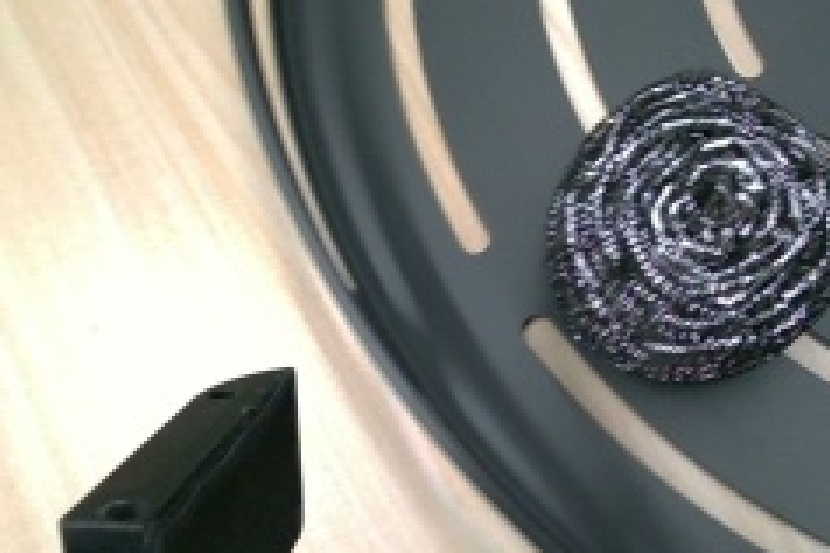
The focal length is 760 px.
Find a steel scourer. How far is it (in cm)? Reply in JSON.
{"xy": [705, 225], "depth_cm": 14.0}
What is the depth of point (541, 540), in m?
0.166
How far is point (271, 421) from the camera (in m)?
0.088
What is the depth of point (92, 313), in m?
0.192
